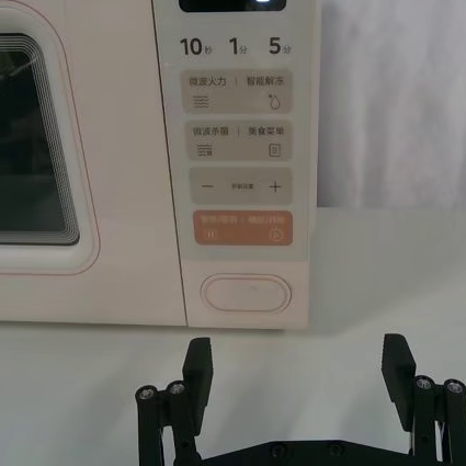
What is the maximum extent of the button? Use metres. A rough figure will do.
Roughly 0.06 metres.
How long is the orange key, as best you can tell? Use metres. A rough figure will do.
Roughly 0.06 metres.
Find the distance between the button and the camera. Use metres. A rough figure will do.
Roughly 0.28 metres.
